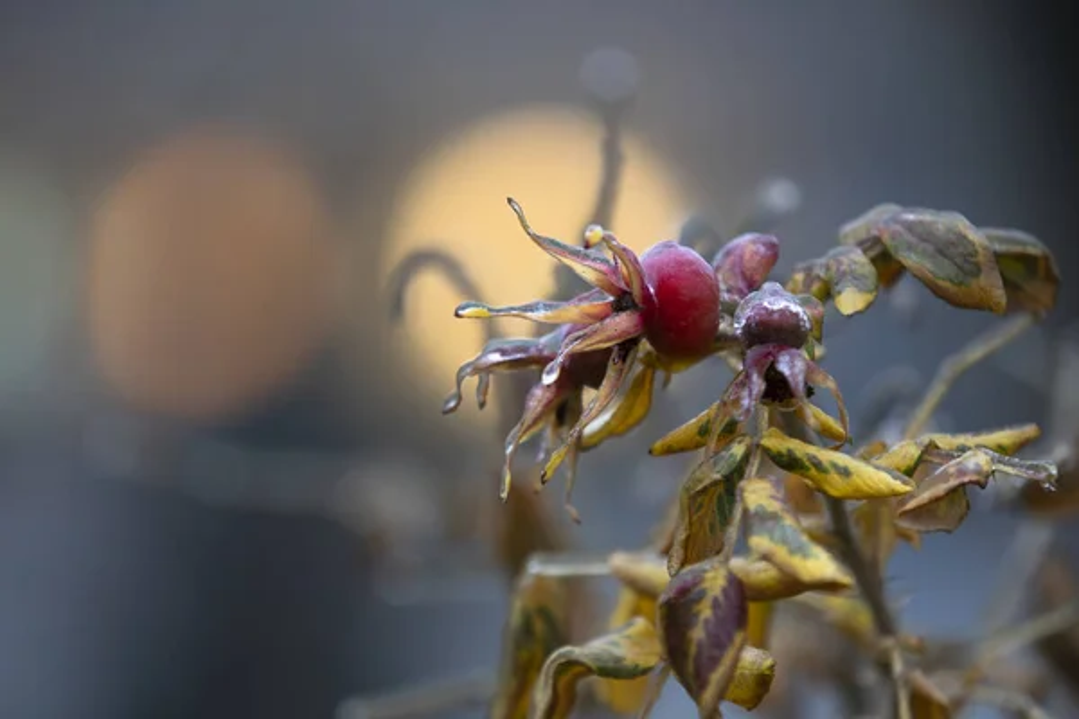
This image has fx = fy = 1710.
Q1. From the camera's point of view, is the yellow leaf @ (957, 443) more than 11 cm away?
A1. yes

Q2. What is the true 3D distance from the dried sepal @ (545, 310) to the dried leaf @ (833, 470)? Give it in cm. A rough figure will do.
A2. 4 cm

Q3. Work out how far the green leaf @ (707, 505) is from the yellow leaf @ (957, 443). Give it in cm. A rough figure will do.
A3. 4 cm

Q4. depth of the dried sepal @ (545, 310)
Give it in cm. A rough figure will do.
A4. 23 cm

